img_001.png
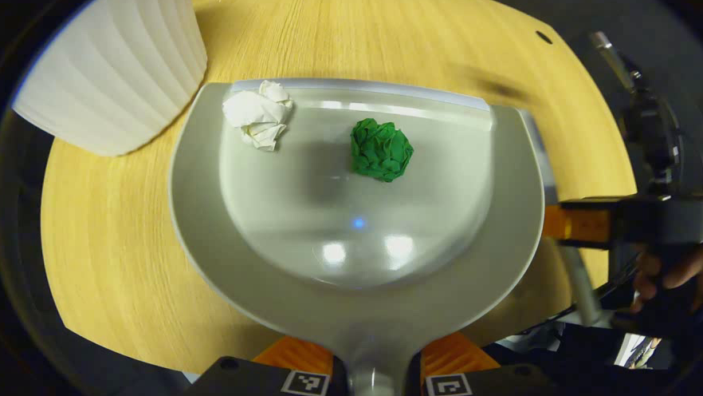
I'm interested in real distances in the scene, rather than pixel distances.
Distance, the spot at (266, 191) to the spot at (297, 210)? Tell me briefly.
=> roughly 2.1 cm
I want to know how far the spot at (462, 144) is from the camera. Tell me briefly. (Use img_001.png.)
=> 13.9 cm from the camera.
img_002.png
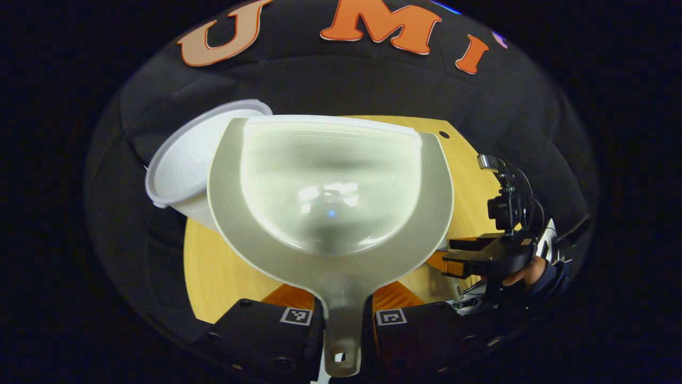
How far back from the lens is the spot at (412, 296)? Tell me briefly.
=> Roughly 7.8 cm from the viewpoint.
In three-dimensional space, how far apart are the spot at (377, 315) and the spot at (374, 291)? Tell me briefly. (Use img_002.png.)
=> The distance is about 2.7 cm.
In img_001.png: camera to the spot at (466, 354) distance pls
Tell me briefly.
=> About 7.5 cm from the camera.
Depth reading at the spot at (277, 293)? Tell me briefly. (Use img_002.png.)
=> Somewhere near 8.3 cm.
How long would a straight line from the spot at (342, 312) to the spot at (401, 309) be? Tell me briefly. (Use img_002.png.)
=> Straight line: 3.3 cm.
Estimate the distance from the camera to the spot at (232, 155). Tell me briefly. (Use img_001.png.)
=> It's about 13.2 cm away.
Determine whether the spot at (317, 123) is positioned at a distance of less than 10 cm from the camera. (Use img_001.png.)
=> No
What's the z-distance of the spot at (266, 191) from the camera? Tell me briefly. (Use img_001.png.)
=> The spot at (266, 191) sits about 13.1 cm away.
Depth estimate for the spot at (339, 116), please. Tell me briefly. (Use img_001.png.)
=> Depth: 13.4 cm.
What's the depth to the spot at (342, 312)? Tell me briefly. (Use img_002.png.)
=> Depth: 7.5 cm.
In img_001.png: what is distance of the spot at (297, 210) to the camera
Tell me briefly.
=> About 13.1 cm from the camera.
